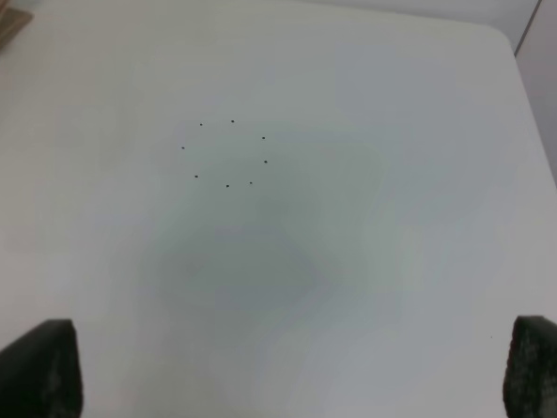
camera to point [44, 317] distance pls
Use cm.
Approx. 40.6 cm
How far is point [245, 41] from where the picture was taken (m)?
Approx. 0.648 m
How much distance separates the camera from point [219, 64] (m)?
Approx. 0.616 m
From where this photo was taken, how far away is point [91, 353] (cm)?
Approx. 39.2 cm
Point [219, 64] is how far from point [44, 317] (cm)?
Approx. 32.9 cm
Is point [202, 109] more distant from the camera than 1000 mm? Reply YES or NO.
NO
